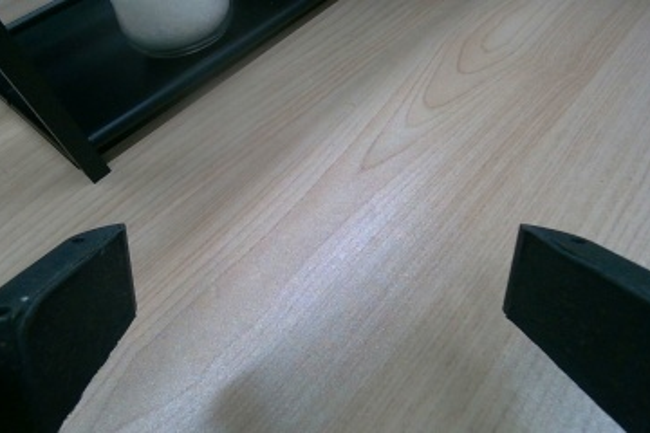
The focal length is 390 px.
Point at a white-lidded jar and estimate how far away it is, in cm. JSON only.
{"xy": [170, 27], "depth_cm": 20.4}
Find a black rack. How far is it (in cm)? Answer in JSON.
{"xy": [58, 62], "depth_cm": 24.6}
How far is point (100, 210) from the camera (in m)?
0.172
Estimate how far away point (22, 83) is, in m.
0.147
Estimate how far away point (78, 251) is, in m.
0.078
